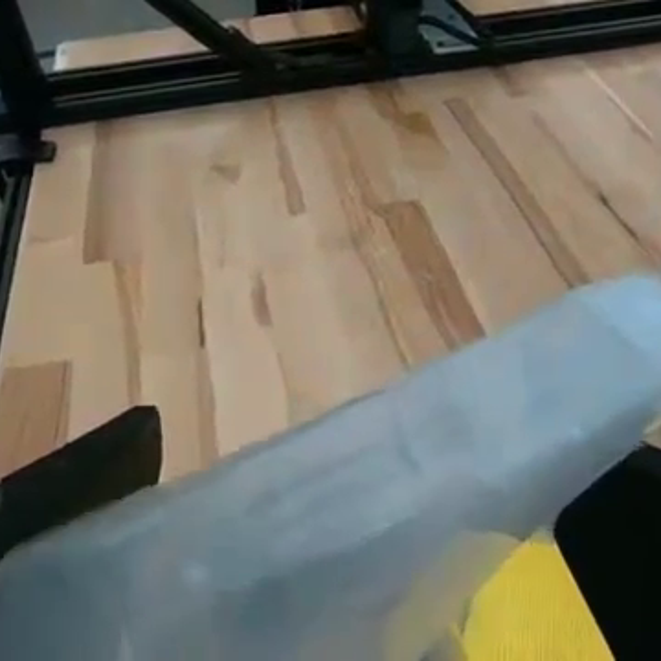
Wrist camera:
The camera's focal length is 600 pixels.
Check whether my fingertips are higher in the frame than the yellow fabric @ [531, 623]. Yes.
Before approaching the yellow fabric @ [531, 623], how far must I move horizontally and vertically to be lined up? Go 9.7 cm to the right and 16.5 cm down.
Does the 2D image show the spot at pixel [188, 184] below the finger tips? No.
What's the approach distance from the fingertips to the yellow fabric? 11.3 cm or so.
